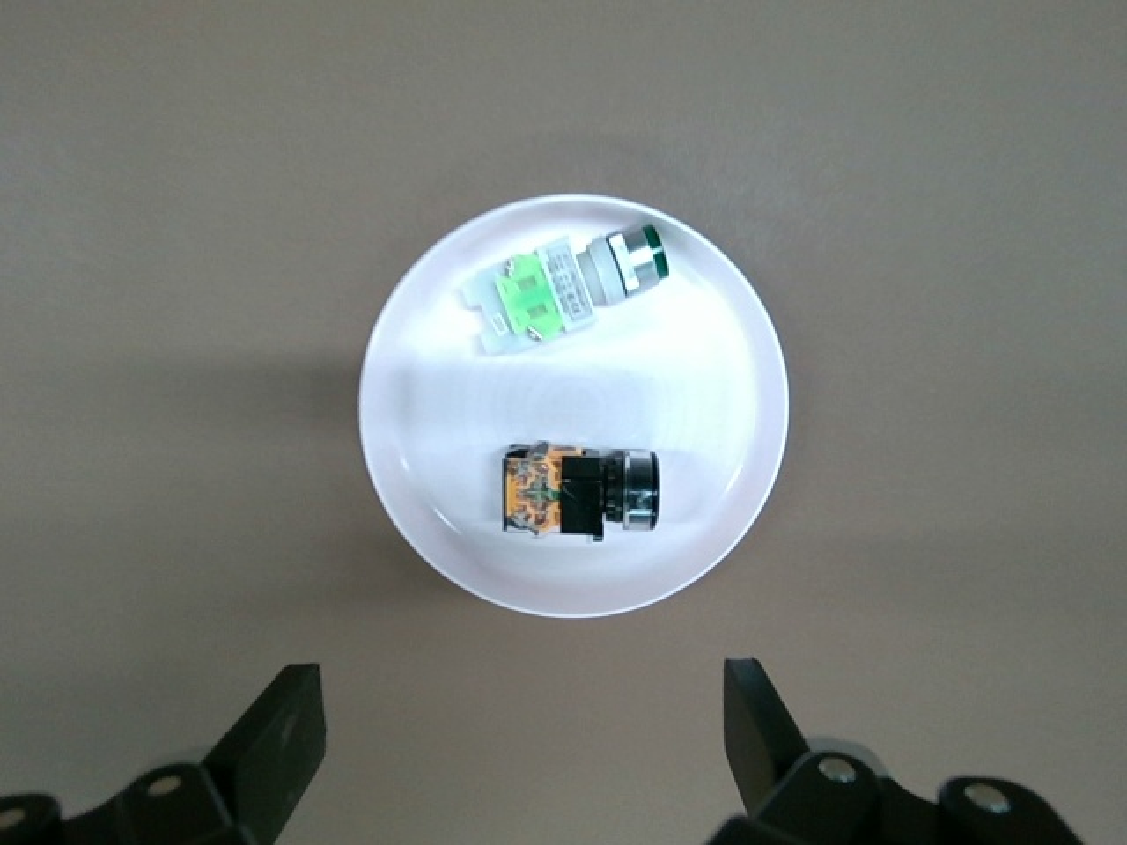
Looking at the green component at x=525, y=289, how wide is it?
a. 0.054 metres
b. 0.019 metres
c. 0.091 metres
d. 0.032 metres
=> b
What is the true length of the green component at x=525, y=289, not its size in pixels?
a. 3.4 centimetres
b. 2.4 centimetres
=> a
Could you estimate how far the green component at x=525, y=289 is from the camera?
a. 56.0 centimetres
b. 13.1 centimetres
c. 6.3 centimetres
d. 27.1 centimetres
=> d
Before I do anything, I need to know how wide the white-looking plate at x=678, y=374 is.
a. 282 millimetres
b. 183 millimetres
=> b
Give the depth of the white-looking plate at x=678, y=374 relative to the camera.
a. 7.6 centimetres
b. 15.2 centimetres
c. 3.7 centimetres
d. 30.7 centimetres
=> d
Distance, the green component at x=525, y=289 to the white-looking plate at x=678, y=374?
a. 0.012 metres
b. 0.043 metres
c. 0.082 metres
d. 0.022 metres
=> c
